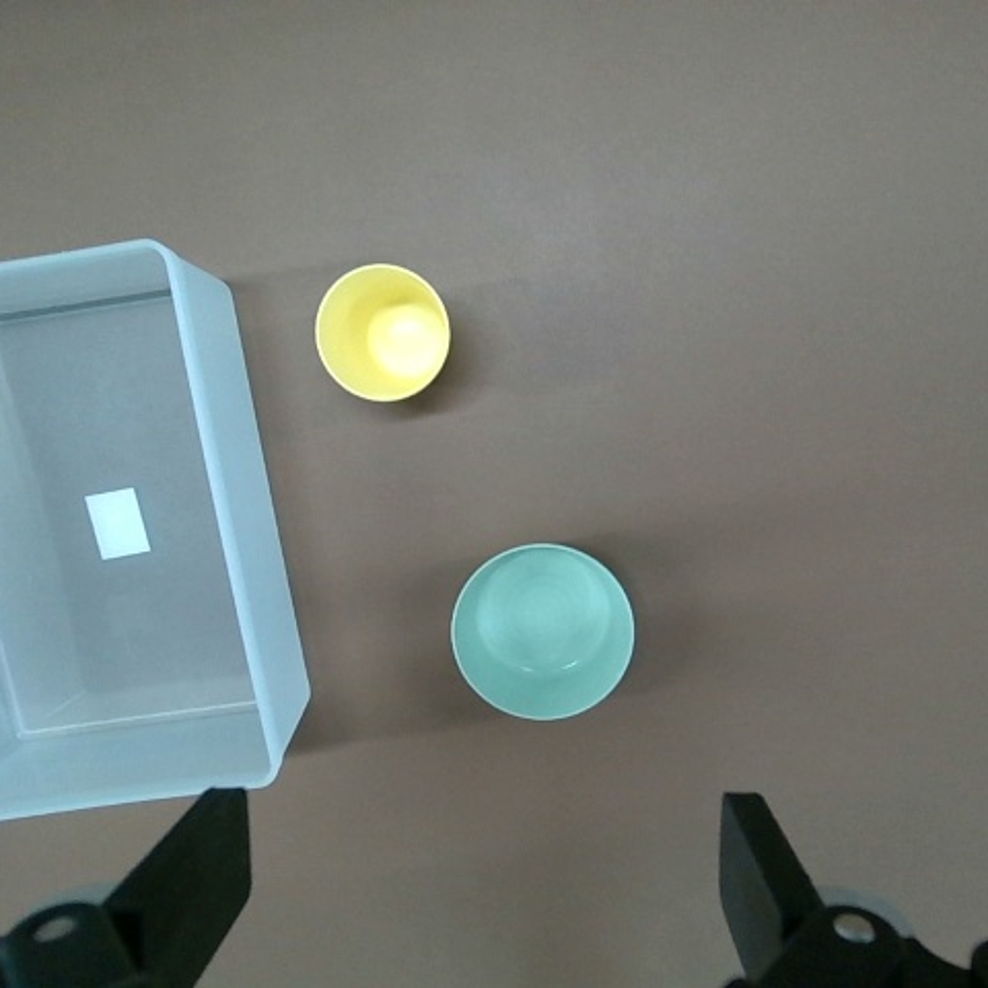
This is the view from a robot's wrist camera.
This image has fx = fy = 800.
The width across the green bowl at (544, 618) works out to 4.8 in.
